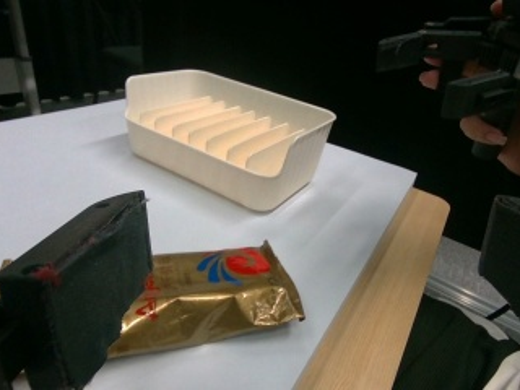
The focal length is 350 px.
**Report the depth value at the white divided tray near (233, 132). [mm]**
409

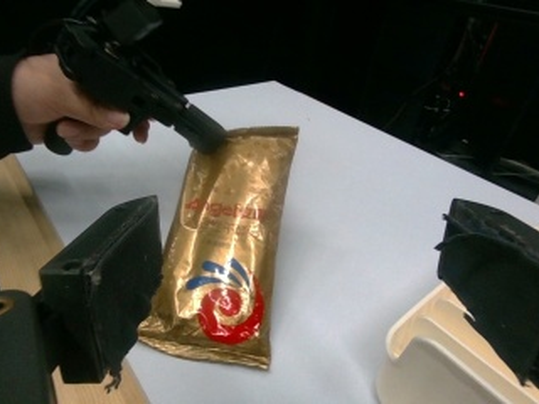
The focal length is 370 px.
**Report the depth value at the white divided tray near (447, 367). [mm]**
170

